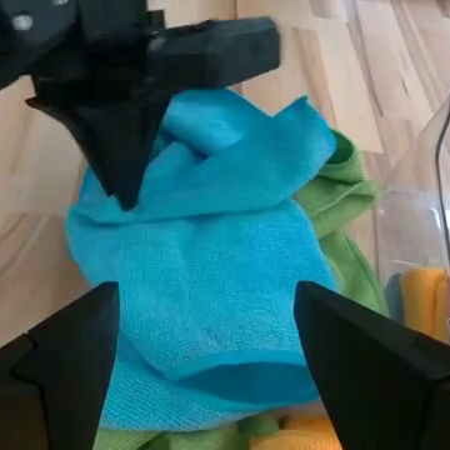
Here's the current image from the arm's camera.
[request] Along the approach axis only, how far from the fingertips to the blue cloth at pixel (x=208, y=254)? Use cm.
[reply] Roughly 11.8 centimetres ahead of the tips.
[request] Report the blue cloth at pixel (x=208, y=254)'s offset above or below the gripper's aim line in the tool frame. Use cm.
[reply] It's 4.1 centimetres down.
